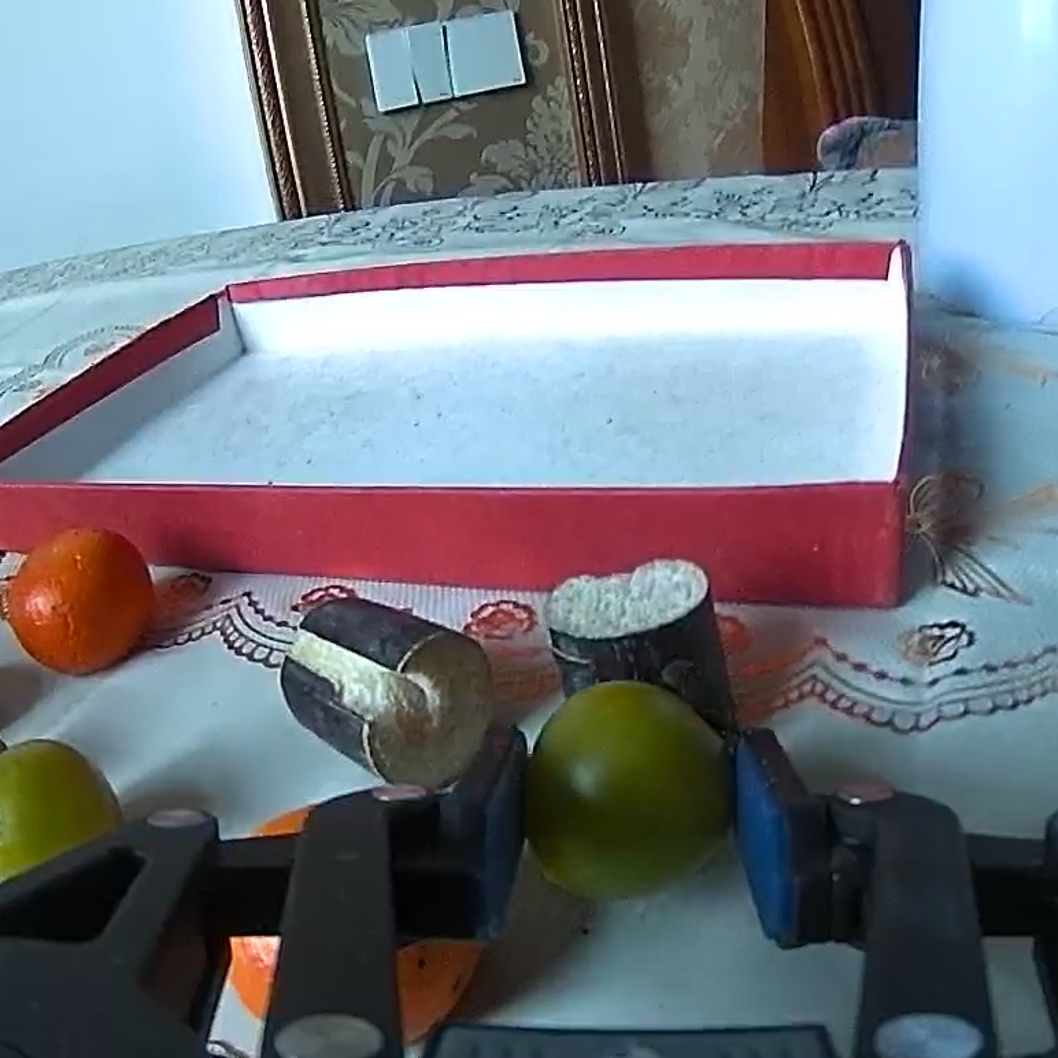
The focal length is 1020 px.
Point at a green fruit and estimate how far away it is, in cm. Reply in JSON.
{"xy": [625, 798], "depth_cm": 12.9}
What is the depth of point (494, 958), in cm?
15.9
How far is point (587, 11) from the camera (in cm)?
109.6
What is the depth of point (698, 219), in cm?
57.6
